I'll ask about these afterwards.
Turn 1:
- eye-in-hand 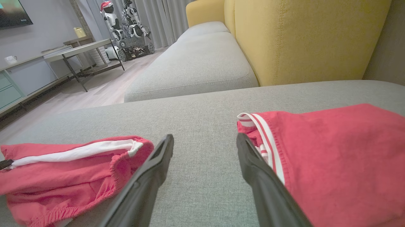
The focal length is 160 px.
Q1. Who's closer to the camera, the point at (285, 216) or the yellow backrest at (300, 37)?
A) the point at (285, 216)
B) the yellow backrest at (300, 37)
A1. A

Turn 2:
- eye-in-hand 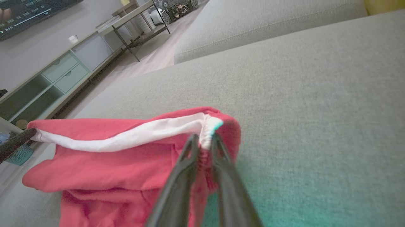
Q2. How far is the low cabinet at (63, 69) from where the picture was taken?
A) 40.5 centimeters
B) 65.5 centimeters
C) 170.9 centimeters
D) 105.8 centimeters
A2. C

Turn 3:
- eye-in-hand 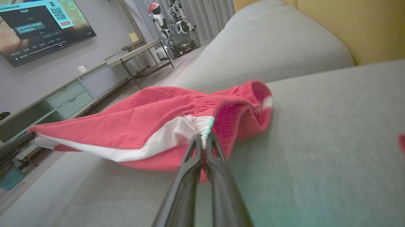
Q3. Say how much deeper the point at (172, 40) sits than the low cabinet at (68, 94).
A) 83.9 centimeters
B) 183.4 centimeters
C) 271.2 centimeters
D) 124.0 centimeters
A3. D

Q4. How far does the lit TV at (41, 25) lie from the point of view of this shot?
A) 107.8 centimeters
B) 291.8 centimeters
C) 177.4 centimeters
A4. C

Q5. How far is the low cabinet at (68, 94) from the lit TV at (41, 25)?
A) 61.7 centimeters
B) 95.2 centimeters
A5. B

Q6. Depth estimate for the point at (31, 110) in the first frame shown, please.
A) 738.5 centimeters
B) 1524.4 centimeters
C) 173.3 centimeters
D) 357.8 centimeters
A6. C

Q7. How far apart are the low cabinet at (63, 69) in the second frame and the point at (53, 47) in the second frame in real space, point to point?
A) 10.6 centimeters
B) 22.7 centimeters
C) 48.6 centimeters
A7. C

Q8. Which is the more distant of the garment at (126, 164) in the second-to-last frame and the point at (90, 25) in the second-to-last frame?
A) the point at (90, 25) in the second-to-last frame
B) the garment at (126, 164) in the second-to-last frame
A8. A

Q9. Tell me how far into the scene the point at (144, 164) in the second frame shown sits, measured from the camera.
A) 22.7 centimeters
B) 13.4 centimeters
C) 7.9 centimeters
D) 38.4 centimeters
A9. B

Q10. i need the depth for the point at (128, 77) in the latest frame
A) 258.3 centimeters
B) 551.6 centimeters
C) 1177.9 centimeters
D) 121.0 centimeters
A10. A

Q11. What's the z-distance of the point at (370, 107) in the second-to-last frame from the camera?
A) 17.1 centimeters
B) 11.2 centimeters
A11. B

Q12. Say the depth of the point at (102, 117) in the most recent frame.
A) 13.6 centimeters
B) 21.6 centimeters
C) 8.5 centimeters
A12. B

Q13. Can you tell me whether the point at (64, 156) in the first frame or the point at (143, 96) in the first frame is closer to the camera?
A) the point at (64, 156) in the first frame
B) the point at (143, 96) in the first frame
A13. A

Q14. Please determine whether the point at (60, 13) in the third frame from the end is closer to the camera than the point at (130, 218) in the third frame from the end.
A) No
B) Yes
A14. A

